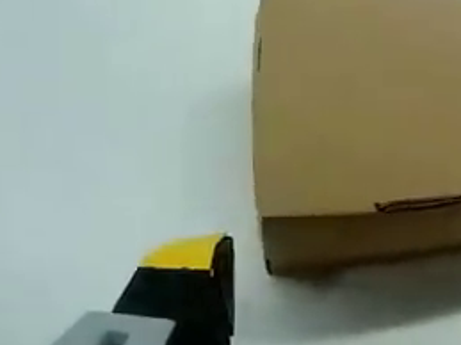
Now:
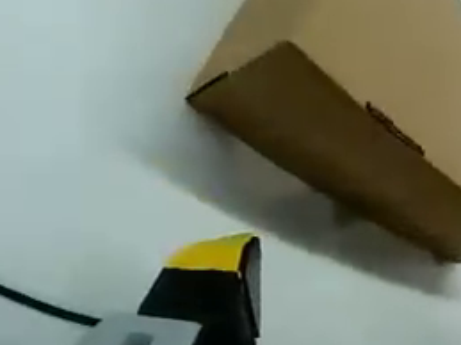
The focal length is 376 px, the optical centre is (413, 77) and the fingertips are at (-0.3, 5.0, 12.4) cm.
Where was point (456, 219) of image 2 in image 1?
out of view
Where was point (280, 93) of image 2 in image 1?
[305, 244]
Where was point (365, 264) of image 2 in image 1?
out of view
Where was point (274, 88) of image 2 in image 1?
[295, 244]
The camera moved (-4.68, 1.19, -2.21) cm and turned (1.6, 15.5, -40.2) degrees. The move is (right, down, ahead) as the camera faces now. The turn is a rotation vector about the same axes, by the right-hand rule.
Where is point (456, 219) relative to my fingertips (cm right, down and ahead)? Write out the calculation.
Same point in image 1: out of view, so can't triangulate
Depth by eye ≈ 22.5 cm
Right of the camera ≈ 2.7 cm
Down from the camera ≈ 9.0 cm
Offset = (right, down, depth) - fingertips = (2.7, 9.0, 22.5) - (-0.3, 5.0, 12.4) = (3.0, 4.0, 10.1) cm
Between the fingers? no
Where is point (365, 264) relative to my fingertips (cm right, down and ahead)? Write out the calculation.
Same point in image 1: out of view, so can't triangulate
Depth by eye ≈ 23.2 cm
Right of the camera ≈ -3.3 cm
Down from the camera ≈ 12.7 cm
Offset = (right, down, depth) - fingertips = (-3.3, 12.7, 23.2) - (-0.3, 5.0, 12.4) = (-3.0, 7.7, 10.8) cm
Between the fingers? no
